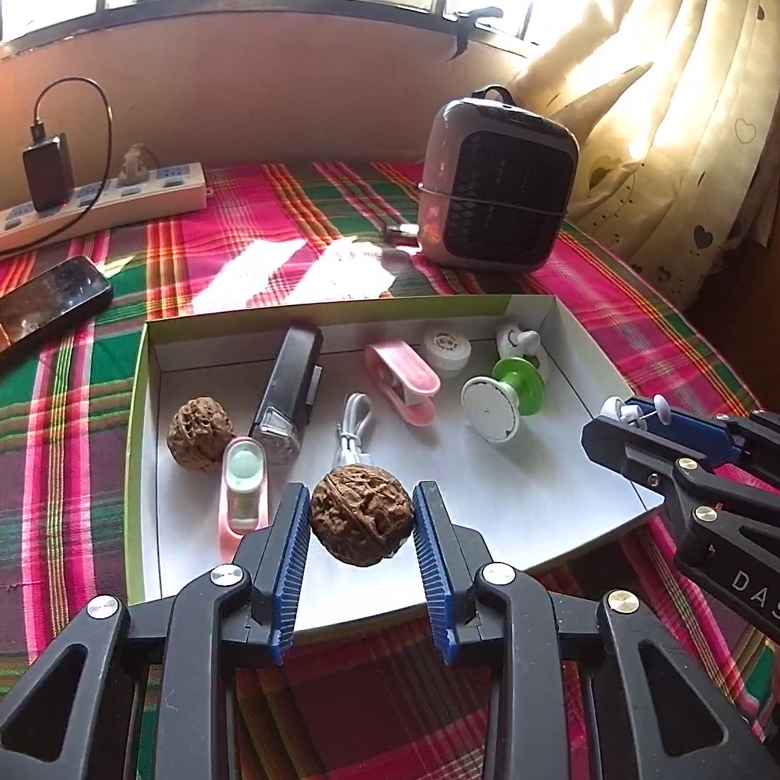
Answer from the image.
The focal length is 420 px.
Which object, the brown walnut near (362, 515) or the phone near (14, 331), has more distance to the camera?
The phone.
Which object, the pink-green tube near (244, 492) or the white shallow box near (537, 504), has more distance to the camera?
The white shallow box.
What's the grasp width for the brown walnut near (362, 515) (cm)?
Approx. 3 cm.
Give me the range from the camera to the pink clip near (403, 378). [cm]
Approx. 19 cm.
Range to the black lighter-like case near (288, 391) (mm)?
Approx. 170 mm.
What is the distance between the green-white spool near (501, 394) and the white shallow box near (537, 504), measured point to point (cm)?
Approx. 5 cm.
